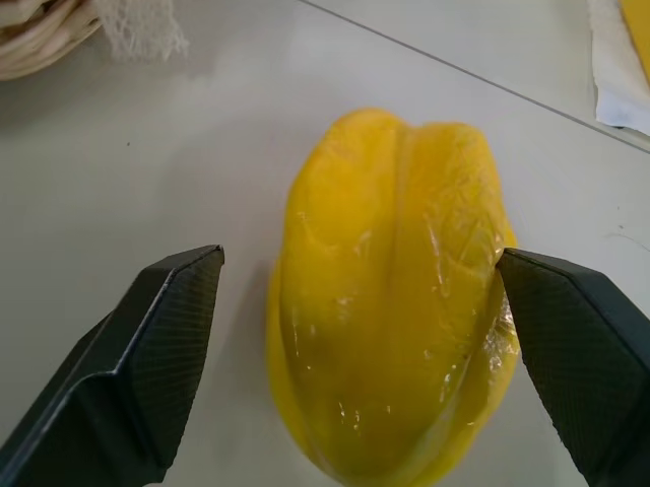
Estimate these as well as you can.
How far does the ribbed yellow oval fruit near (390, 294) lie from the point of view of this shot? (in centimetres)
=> 8.2 centimetres
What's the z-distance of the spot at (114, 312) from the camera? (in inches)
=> 2.5 inches
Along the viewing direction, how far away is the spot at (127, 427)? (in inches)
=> 2.4 inches
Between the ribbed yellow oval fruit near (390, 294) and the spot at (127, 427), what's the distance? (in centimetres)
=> 5.1 centimetres
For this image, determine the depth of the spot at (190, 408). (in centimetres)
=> 7.5 centimetres
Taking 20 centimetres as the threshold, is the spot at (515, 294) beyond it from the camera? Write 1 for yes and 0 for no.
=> 0
